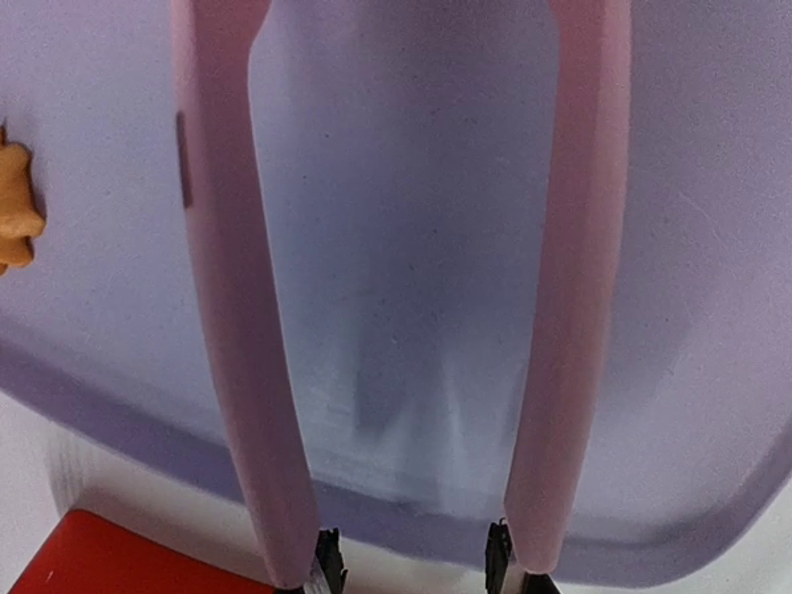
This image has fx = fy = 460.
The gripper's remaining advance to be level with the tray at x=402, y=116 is 0.034 meters.
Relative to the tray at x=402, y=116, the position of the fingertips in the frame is lower.
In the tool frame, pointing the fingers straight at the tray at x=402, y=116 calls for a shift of 0.001 meters left and 0.087 meters up.
